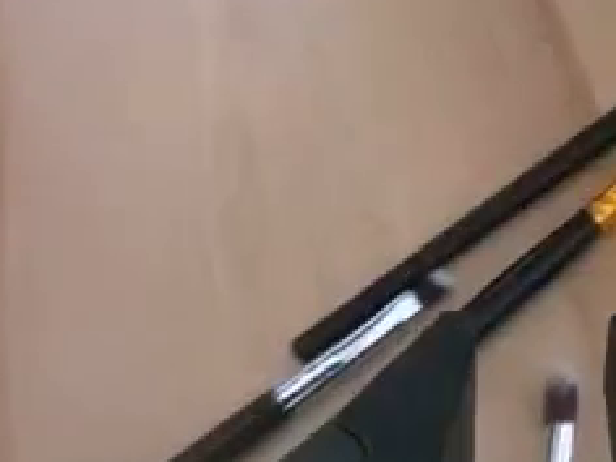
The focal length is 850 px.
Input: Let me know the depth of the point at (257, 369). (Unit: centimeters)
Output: Looks like 16.0 centimeters.
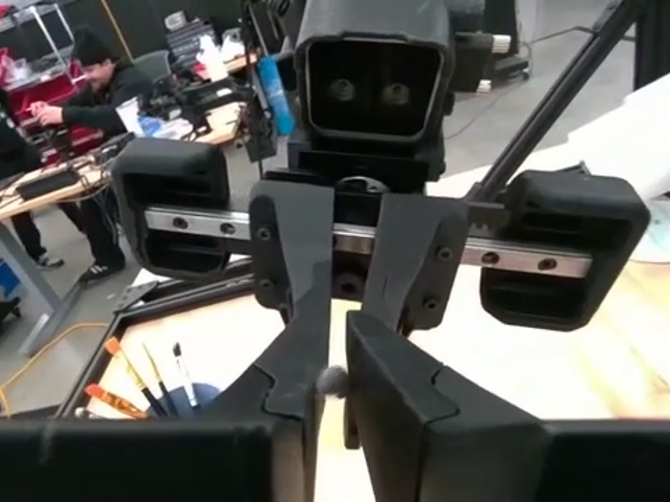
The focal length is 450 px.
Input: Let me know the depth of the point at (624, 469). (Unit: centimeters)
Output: Looks like 3.7 centimeters.
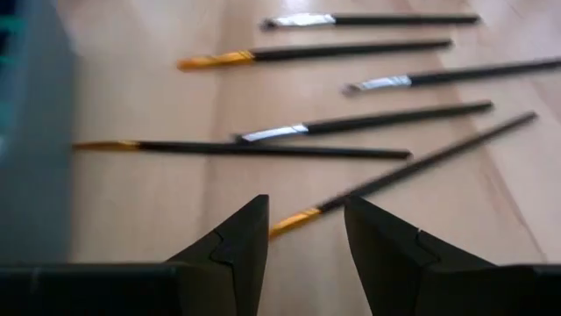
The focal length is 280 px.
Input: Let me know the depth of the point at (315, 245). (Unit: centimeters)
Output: Looks like 11.4 centimeters.
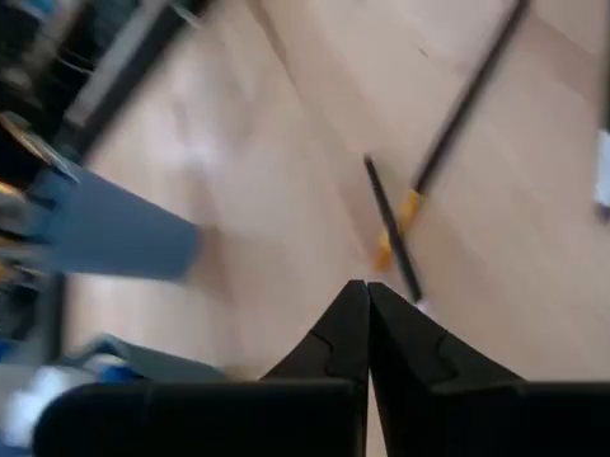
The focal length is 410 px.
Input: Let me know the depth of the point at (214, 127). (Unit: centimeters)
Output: Looks like 39.6 centimeters.
